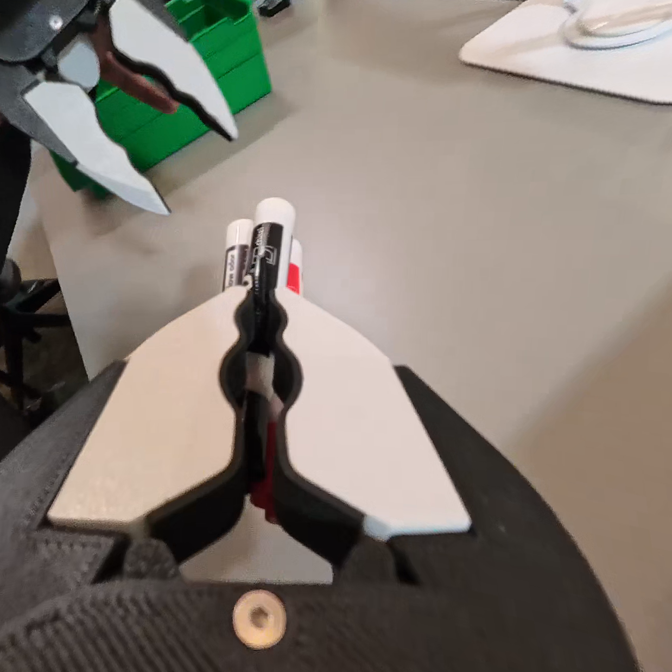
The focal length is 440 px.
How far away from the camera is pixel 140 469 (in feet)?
0.225

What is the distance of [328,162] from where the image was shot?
0.426 m

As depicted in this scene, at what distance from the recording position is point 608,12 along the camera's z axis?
1.359ft

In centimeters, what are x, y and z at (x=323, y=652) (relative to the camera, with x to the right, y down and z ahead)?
(-0.2, 3.4, 5.0)

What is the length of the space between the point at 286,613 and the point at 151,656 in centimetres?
1.6

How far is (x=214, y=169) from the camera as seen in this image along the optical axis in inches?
18.89

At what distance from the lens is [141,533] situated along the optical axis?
61 millimetres

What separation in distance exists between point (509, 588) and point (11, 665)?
0.198 feet

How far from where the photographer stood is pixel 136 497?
65 mm

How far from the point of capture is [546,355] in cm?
26.8

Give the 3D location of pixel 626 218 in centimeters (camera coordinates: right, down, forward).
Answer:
(17.5, -7.5, 30.6)

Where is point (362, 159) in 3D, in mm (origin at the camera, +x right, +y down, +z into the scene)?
(19, -168, 414)

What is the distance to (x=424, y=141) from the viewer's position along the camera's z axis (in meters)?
0.405

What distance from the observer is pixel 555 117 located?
37.7 centimetres
